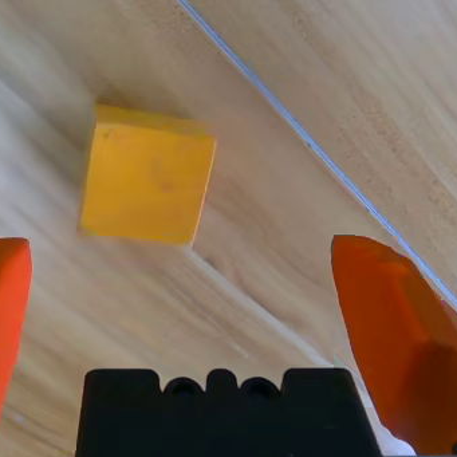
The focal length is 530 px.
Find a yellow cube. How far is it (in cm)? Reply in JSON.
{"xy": [152, 160], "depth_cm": 17.0}
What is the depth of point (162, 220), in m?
0.180
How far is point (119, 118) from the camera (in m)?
0.177
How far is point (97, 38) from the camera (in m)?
0.190
